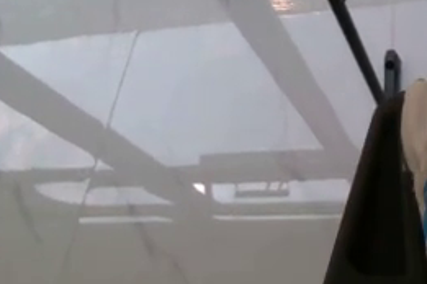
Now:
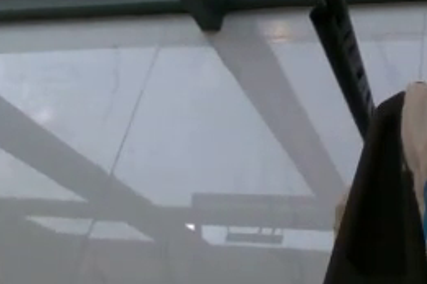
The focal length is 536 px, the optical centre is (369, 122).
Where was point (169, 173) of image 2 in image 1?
[162, 94]
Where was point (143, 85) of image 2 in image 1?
[134, 23]
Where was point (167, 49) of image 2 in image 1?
out of view
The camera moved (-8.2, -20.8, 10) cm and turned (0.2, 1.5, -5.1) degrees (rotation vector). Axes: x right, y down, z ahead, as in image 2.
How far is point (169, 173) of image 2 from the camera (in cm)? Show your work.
Same point in image 1: (162, 94)
Lens distortion: small
Without the rotation = (162, 94) rotated by (-0.2, -1.5, 5.1) degrees = (149, 76)
Disparity in y = 76 - 173 = -97 px
Pixels from centre = 76 - 122 = -46 px
Depth = (focal length × move down - pixels from centre × move ahead) / disparity = (536 × (-20.8) - (-46) × 10) / (-97) = (-11148.8 - (-460)) / (-97) = -10688.8 / (-97) = 110.2 cm
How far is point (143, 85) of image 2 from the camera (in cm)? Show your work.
Same point in image 1: (134, 23)
Lens distortion: small
Without the rotation = (134, 23) rotated by (-0.2, -1.5, 5.1) degrees = (127, 2)
Disparity in y = 2 - 85 = -83 px
Pixels from centre = 2 - 122 = -120 px
Depth = (focal length × move down - pixels from centre × move ahead) / disparity = (536 × (-20.8) - (-120) × 10) / (-83) = (-11148.8 - (-1200)) / (-83) = -9948.8 / (-83) = 119.9 cm
